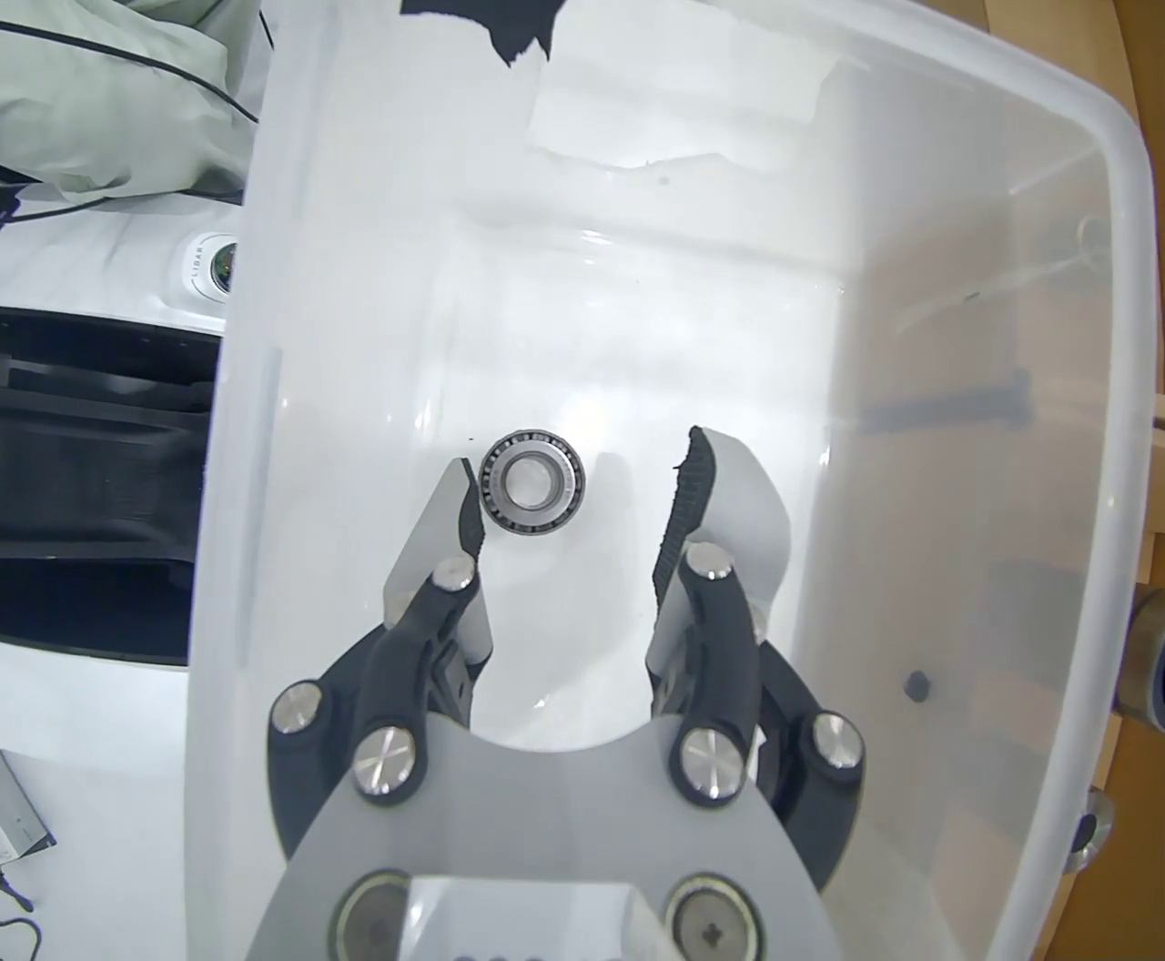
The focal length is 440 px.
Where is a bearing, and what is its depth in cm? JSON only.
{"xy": [530, 483], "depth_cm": 16.2}
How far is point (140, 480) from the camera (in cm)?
42.2
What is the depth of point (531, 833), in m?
0.051
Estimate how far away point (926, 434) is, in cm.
13.7
